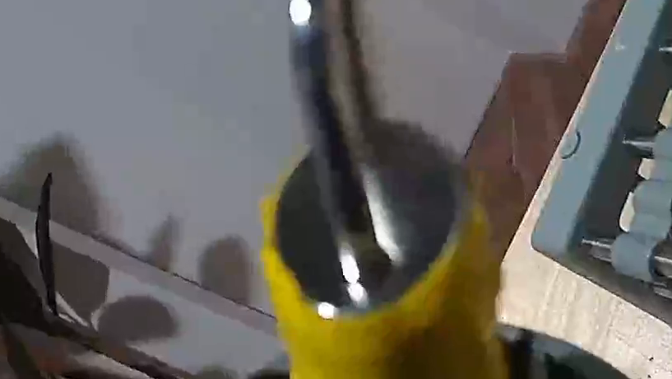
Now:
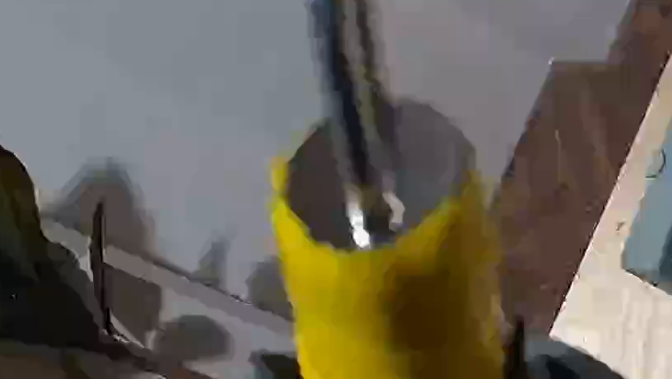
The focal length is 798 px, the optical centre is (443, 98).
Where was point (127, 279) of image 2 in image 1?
[73, 257]
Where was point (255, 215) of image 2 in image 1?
[206, 197]
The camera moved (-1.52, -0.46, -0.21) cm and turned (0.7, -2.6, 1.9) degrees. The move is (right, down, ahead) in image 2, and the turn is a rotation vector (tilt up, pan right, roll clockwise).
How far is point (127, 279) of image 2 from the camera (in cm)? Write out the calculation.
Same point in image 1: (73, 257)
Lens distortion: too large to triangulate
Depth: about 133.7 cm
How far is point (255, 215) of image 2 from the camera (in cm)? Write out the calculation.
Same point in image 1: (206, 197)
Lens distortion: small
With the camera's turn undone = (206, 197) rotated by (-0.7, 2.6, -1.9) degrees = (248, 213)
Parallax in x = 248 - 255 = -7 px, too small to triangulate
Depth: about 162.4 cm
